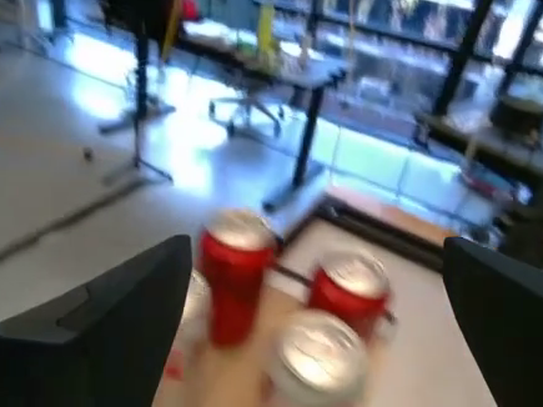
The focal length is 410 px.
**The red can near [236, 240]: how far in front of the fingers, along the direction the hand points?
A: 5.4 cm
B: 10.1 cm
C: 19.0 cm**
C

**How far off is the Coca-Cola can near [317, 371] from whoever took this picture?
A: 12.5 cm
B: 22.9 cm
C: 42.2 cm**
B

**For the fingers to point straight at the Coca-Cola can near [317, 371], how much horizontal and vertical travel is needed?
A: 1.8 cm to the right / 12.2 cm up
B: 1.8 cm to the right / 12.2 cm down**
B

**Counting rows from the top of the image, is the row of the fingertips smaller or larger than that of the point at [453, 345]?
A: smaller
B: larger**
A

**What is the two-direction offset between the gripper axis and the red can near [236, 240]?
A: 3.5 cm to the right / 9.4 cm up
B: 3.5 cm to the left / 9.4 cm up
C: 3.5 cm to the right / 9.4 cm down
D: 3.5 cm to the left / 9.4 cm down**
D

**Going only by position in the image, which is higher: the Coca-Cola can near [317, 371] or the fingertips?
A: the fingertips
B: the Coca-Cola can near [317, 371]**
A

